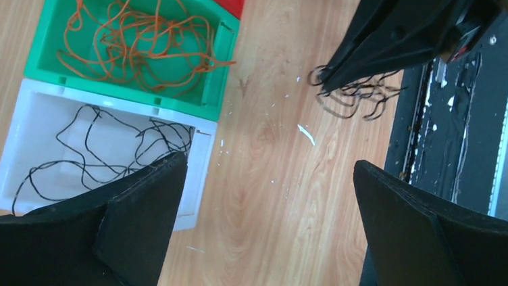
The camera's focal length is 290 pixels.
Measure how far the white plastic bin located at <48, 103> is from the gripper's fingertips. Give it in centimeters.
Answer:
It measures 26.1 centimeters.
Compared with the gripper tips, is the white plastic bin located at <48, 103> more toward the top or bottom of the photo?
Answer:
The white plastic bin located at <48, 103> is nearer the top of the photo than the gripper tips.
